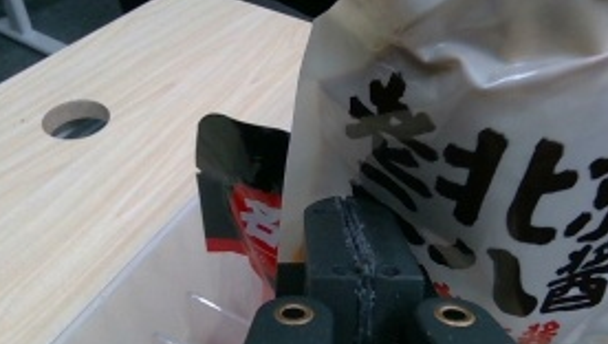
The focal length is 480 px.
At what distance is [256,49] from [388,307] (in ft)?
1.363

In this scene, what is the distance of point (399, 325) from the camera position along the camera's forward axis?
0.079 m

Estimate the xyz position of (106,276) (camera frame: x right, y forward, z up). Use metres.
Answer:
(-0.116, 0.275, -0.062)

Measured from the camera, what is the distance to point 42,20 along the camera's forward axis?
170.8 centimetres

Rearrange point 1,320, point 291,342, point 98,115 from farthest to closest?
point 98,115 > point 1,320 > point 291,342

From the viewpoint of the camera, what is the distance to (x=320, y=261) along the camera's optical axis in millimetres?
83

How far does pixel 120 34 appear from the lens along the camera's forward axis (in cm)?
46.6

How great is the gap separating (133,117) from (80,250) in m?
0.129

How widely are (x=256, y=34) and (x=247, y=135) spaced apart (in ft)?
1.194

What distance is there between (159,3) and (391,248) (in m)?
0.499

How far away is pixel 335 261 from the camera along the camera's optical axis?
0.083 m

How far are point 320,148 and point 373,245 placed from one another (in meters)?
0.029

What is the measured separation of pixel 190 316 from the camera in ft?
0.694

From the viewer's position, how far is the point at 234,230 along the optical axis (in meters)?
0.169

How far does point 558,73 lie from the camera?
8.7 centimetres

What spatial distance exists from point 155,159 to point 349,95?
28.1 centimetres

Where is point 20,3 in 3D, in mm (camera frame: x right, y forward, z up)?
(-920, 1583, 545)

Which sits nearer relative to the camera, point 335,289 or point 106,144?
point 335,289

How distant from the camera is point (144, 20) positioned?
19.16 inches

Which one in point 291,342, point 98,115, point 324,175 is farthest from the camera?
point 98,115

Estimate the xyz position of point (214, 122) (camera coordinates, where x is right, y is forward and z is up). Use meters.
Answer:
(-0.027, 0.146, 0.015)

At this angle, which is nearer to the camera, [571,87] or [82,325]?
[571,87]

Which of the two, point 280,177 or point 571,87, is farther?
point 280,177
